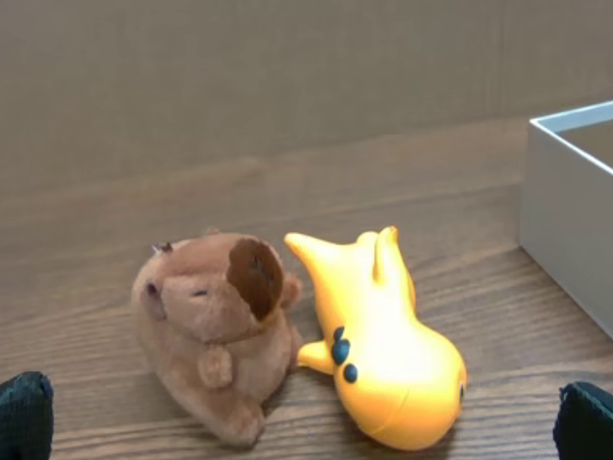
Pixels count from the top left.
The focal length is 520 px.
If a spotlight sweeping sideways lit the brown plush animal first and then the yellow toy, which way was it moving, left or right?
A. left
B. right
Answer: B
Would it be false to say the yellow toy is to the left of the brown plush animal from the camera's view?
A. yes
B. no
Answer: A
